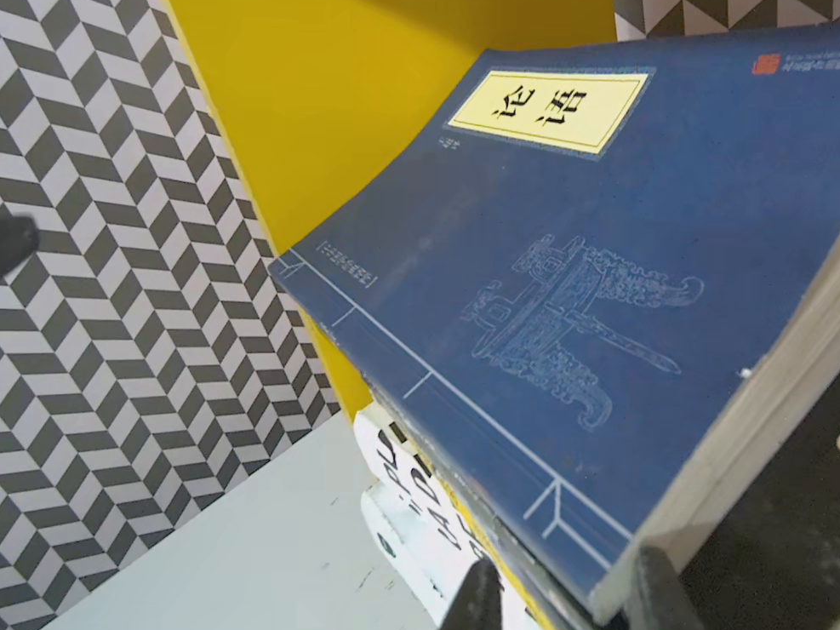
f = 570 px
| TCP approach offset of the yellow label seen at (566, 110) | 13 cm |
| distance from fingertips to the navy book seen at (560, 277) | 6 cm |
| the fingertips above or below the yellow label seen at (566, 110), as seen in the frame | below |
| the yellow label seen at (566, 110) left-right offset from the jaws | right 2 cm |
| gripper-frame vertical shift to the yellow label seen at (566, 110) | up 4 cm |
